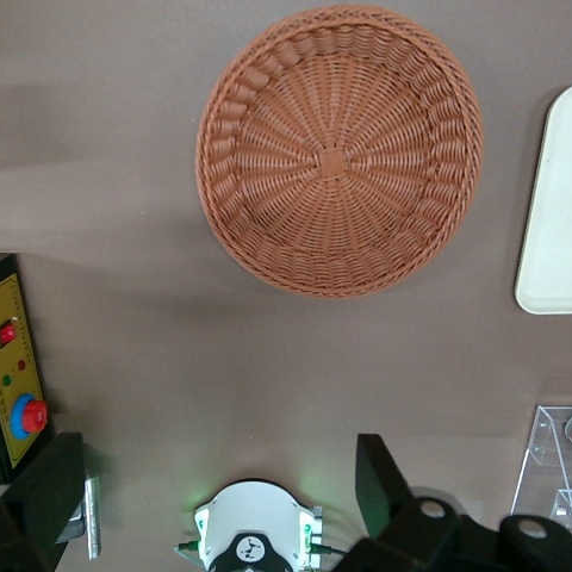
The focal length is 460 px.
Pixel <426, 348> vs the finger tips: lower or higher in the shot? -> Higher.
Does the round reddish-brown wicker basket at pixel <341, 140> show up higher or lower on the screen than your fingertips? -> Higher.
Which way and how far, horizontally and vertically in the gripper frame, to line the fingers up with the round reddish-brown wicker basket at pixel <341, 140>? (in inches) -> Right 4.2 in / up 6.3 in.
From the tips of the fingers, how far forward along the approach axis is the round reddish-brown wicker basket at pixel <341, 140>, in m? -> Around 0.375 m.
